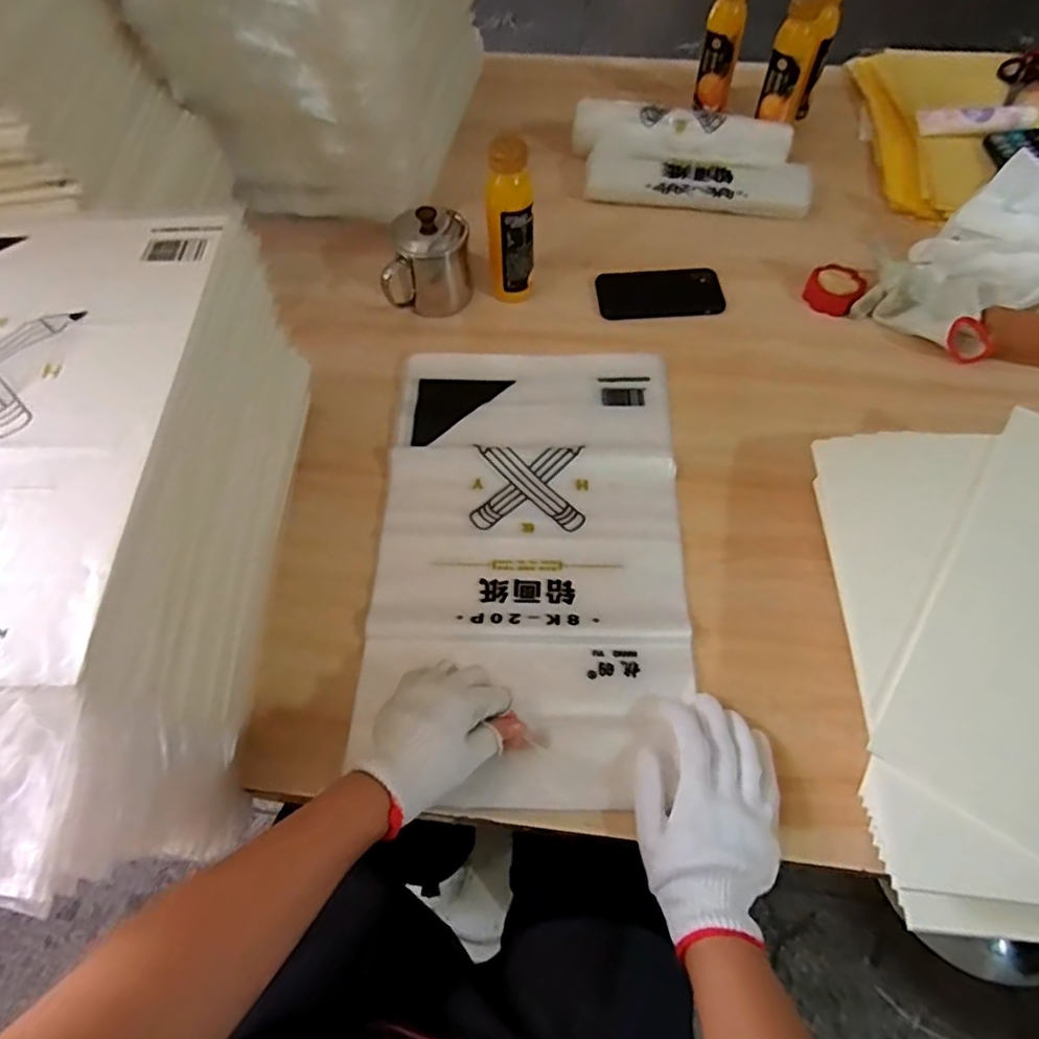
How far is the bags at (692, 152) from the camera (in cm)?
84.6
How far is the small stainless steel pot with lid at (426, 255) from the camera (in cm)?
74.6
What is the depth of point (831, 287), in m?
0.76
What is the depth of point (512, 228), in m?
0.69
